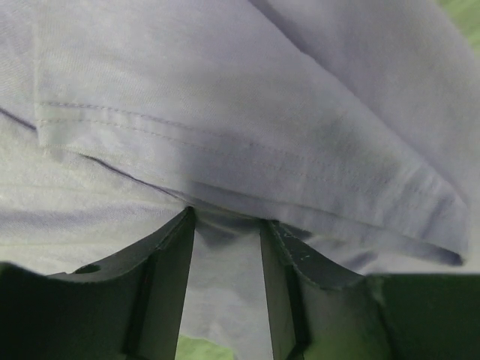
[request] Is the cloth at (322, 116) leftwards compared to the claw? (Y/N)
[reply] N
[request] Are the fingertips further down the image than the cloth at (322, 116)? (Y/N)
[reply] Y.
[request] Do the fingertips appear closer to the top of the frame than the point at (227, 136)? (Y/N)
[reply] N.
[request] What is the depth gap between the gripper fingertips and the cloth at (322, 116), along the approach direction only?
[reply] Estimated 1.0 centimetres.
